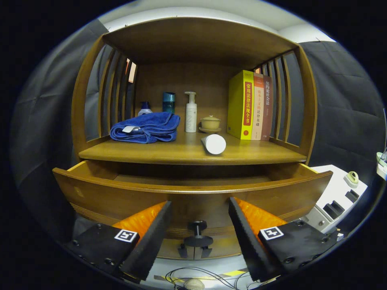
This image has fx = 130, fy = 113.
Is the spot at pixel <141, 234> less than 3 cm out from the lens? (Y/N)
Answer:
N
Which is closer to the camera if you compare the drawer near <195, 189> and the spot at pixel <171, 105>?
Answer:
the drawer near <195, 189>
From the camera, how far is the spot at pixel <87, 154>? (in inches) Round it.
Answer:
9 in
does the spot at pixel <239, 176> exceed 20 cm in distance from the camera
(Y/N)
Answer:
Y
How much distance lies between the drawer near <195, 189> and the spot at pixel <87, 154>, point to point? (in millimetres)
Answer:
256 mm
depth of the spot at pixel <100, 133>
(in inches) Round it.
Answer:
12 in
